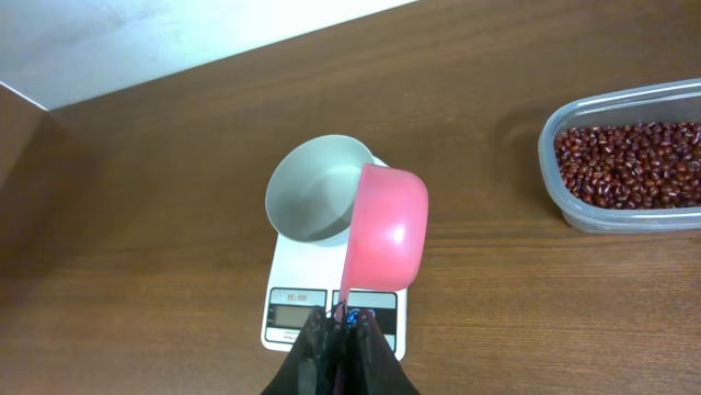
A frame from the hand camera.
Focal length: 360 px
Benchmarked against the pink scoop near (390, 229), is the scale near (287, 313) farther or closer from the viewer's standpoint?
farther
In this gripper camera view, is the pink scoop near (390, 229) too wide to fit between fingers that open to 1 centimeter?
Yes
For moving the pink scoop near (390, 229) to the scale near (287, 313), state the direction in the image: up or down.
down
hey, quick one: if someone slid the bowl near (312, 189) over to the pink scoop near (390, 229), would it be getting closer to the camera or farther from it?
closer
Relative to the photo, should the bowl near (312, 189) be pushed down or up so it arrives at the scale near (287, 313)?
down
